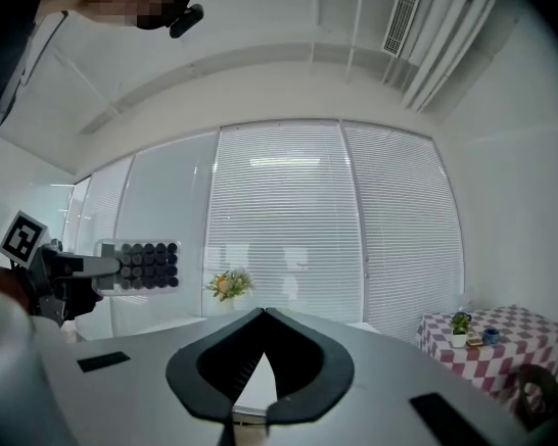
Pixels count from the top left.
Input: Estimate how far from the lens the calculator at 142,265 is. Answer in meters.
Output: 0.183
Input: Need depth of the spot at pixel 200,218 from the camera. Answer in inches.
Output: 40.5
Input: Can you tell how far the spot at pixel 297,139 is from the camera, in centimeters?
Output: 115.4
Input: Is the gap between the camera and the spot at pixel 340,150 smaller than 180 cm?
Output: yes
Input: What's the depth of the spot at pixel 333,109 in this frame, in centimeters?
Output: 118.1
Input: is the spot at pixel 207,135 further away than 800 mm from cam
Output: yes
